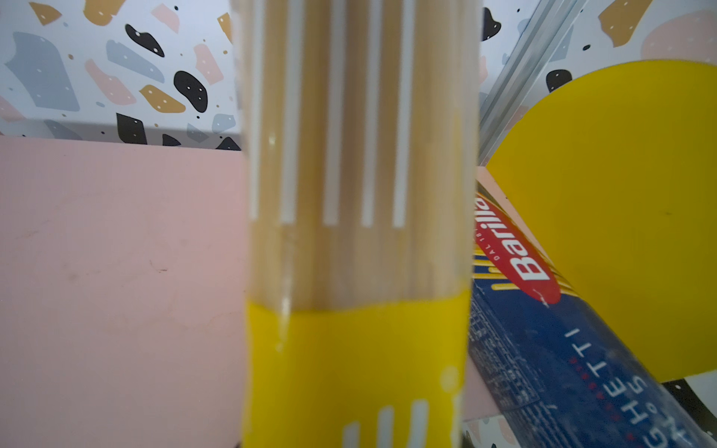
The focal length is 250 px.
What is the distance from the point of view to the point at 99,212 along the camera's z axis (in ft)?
0.524

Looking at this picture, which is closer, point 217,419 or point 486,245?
point 217,419

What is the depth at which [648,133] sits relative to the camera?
149mm

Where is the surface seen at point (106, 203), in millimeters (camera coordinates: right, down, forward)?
(-162, -12, 165)

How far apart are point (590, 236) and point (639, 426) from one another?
0.121 m

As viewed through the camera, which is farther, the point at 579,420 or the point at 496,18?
the point at 496,18

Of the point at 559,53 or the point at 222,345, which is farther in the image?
the point at 559,53

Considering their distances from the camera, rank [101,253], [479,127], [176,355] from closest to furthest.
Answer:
[176,355]
[101,253]
[479,127]

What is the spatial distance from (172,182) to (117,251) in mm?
59

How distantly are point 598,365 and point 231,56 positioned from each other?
36.7 cm

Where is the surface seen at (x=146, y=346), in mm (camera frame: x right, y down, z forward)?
(-100, 56, 121)

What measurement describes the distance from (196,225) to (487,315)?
0.183 meters

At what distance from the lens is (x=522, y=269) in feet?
0.452

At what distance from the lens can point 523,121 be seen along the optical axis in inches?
9.06

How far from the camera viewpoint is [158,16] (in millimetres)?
237

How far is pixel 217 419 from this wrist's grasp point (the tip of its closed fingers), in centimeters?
6.7

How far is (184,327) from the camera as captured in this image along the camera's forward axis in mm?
129

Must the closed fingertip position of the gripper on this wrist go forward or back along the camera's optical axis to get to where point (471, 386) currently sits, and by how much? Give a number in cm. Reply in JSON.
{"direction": "forward", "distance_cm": 4.2}

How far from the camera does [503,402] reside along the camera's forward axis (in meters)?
0.123

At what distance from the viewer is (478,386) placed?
0.449 feet

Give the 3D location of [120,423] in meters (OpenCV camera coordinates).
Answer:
(-0.096, 0.078, 0.103)

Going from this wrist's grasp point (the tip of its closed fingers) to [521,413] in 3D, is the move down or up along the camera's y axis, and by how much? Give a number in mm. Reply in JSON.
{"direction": "down", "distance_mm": 32}

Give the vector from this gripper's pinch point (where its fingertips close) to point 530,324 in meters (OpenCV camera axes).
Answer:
(0.088, -0.004, 0.029)

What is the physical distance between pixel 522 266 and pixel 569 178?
0.341 feet

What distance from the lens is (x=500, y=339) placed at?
125mm

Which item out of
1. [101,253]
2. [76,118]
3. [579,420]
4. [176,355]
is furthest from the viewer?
[76,118]

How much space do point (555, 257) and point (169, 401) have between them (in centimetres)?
26.5
